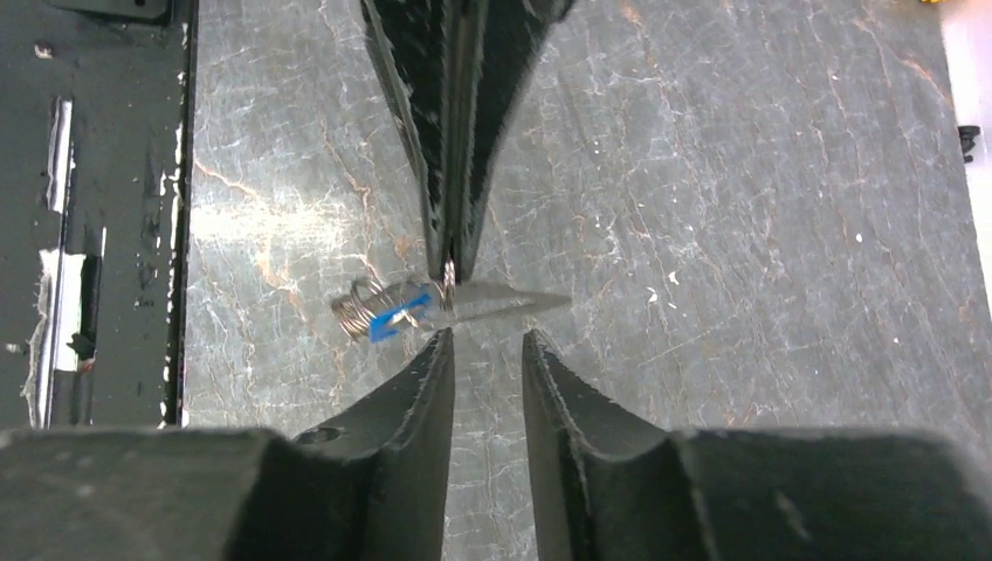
**Question:** How far is the key at pixel x=510, y=303 laterally from where the fingertips are (cm)? Positive means right.
**Answer:** 1.4

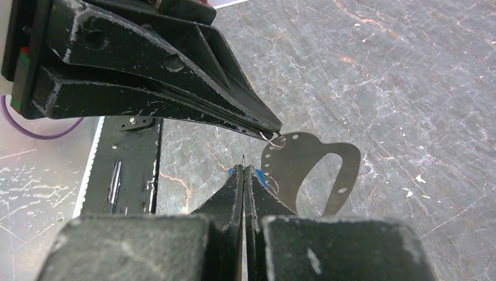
**Question:** How far is the key at pixel x=310, y=153 laterally from where the fingertips are (cm)? Count right as positive.
**Answer:** 9.1

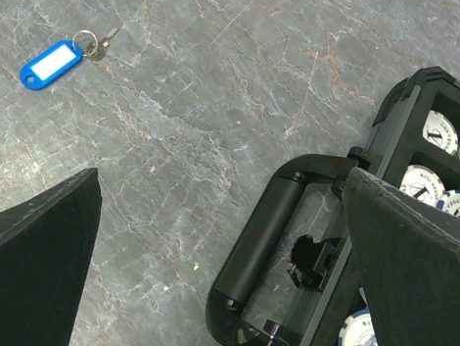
**Question:** How far is the plastic key tag at pixel x=51, y=65 laterally from where the fingertips are (cm)? Count right as positive.
**Answer:** -12.4

